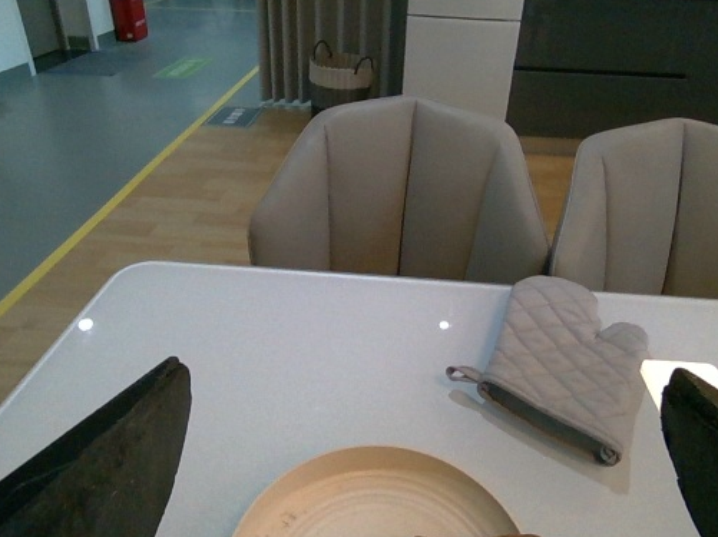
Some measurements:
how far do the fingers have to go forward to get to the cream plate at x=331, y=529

Still 8.1 inches.

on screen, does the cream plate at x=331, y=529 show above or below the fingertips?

In the shot, the cream plate at x=331, y=529 is below the fingertips.

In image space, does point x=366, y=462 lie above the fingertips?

No.

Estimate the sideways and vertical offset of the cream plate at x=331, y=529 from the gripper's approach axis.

Move the gripper 1.5 inches left and 13.4 inches down.

